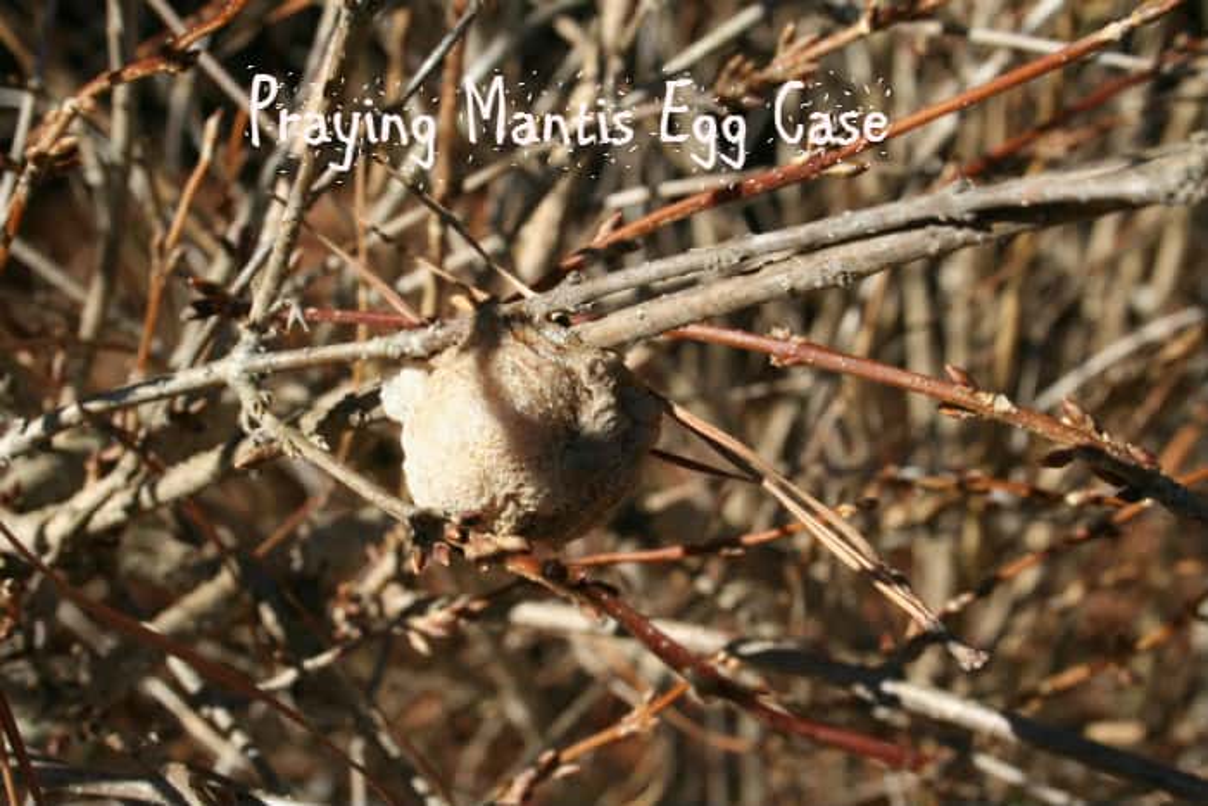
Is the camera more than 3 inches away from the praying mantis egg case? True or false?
True.
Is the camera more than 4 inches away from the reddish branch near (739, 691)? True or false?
True.
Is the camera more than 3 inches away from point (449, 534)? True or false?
True.
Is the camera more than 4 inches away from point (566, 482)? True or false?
True.
